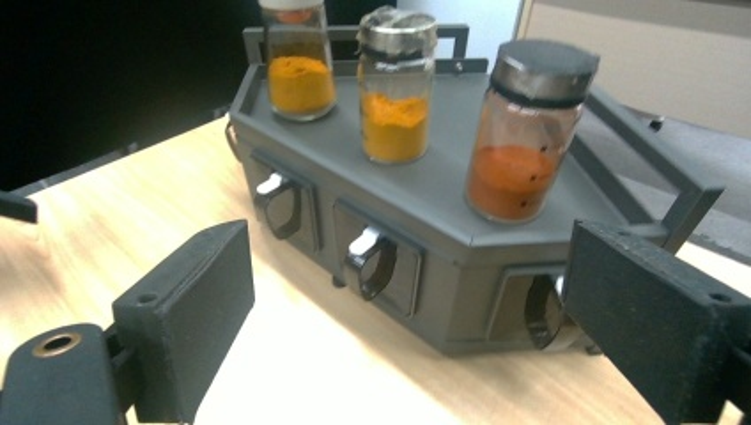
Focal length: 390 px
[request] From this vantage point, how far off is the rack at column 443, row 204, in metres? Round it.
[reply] Roughly 0.28 metres.
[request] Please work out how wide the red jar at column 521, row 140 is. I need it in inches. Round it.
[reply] The red jar at column 521, row 140: about 2 inches.
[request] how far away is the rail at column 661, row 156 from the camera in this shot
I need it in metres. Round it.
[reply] It's about 0.20 metres away.
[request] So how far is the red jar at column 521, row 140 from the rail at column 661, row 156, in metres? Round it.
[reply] Roughly 0.07 metres.
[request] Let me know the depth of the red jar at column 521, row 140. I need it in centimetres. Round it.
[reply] It's roughly 23 centimetres from the lens.
